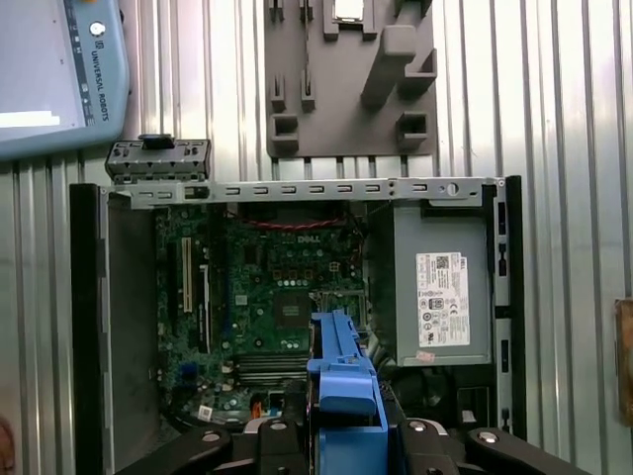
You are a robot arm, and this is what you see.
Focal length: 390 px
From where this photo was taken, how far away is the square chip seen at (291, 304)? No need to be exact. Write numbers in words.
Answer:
forty-six centimetres
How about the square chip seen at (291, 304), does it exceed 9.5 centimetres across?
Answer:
nope
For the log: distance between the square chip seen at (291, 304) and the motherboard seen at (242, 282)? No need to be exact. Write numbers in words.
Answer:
six centimetres
